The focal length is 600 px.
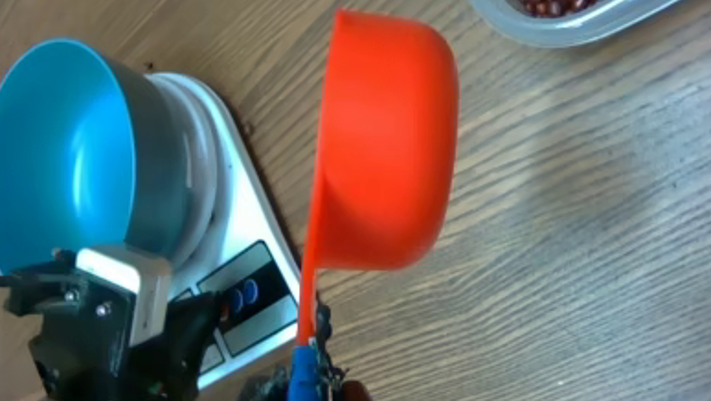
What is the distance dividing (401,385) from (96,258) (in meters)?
0.18

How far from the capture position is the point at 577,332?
297mm

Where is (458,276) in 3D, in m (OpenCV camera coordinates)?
(0.056, 0.041, 0.329)

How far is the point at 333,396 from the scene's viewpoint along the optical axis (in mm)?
85

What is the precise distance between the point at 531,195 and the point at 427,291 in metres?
0.08

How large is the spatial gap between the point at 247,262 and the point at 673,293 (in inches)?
9.26

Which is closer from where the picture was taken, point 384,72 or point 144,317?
point 384,72

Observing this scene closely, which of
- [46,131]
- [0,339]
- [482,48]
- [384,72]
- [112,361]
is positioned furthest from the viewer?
[0,339]

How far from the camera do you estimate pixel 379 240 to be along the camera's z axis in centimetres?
11.9

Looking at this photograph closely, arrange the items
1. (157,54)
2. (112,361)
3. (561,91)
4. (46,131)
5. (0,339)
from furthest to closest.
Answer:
(0,339) > (157,54) > (46,131) > (561,91) > (112,361)

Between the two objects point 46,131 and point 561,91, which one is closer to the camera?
point 561,91

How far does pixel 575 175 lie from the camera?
299 mm

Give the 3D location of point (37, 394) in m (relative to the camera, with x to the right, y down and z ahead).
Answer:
(-0.289, 0.176, 0.527)

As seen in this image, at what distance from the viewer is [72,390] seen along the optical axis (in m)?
0.29

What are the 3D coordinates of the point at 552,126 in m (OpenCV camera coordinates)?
(0.099, -0.038, 0.306)

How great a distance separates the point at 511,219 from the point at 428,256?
0.05m

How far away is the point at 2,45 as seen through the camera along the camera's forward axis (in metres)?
0.58

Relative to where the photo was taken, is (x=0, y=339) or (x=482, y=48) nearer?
(x=482, y=48)

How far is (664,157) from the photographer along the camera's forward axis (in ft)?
0.92

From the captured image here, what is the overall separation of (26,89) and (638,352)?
1.294 feet

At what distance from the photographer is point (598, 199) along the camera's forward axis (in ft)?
0.97

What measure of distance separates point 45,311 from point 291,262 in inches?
5.66

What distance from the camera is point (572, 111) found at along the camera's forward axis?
301mm
